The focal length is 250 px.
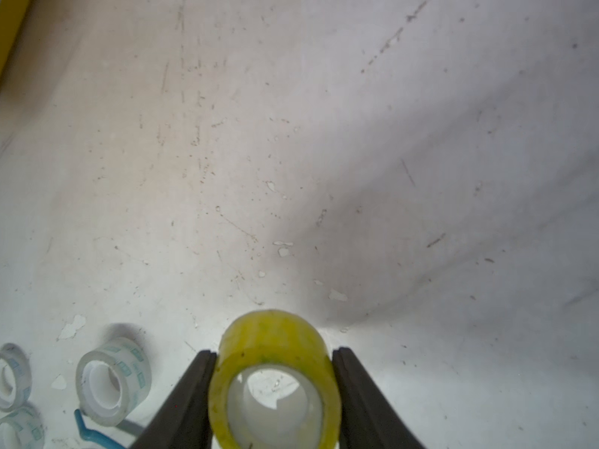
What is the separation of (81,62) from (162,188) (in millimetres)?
113

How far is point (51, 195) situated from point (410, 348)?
0.874ft

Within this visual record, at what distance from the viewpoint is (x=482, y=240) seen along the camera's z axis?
0.126 meters

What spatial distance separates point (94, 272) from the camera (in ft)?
0.564

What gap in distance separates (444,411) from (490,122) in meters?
0.128

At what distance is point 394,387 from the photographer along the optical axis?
136 millimetres

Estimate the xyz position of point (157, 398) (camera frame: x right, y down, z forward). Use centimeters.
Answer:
(-9.8, 11.1, 16.5)

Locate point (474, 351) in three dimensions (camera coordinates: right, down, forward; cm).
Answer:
(8.1, 5.5, 12.8)

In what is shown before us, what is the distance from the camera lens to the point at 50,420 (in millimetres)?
188

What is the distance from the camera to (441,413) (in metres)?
0.132

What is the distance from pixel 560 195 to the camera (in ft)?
0.393

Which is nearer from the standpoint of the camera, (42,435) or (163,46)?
(163,46)

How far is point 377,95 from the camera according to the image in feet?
0.430

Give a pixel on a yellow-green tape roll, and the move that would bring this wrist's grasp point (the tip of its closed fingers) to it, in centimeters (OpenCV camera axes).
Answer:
(274,334), offset (0.2, -2.0, -2.4)

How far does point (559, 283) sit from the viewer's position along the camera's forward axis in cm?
12.1

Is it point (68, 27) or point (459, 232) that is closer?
point (459, 232)

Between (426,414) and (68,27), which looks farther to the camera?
(68,27)

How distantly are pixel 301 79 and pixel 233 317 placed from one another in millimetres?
135
